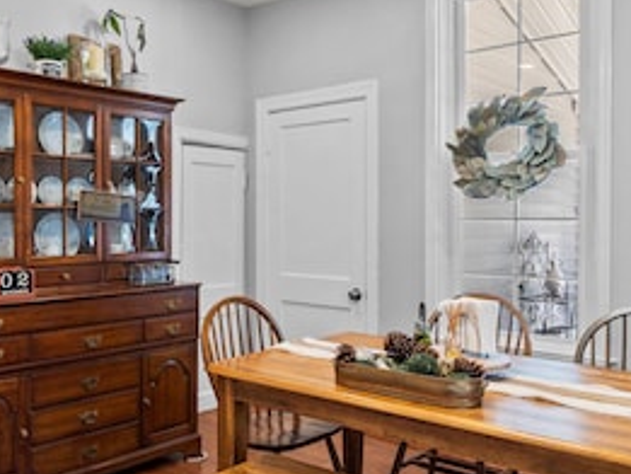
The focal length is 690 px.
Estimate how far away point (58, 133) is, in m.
3.506
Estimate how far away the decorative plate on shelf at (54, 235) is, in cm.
351.2
